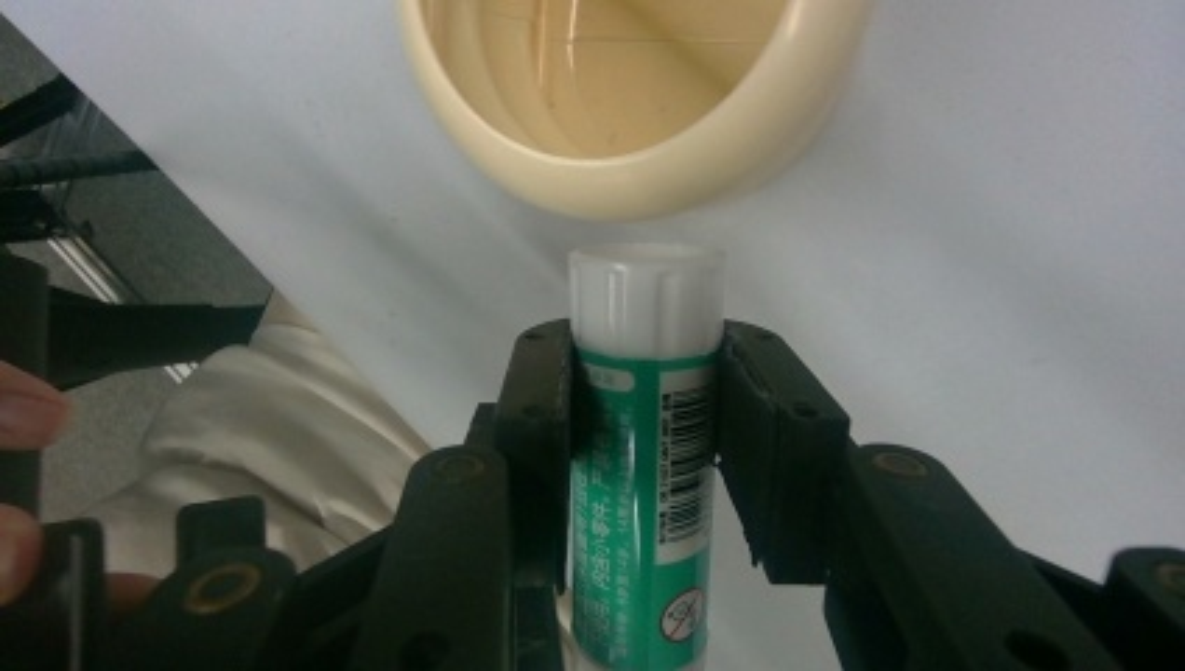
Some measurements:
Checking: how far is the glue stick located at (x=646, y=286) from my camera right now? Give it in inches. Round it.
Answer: 3 inches, roughly.
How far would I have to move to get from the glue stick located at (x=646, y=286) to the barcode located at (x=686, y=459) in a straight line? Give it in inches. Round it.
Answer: 1 inch or so.
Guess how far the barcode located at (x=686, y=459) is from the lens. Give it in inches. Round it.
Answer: Approximately 3 inches.
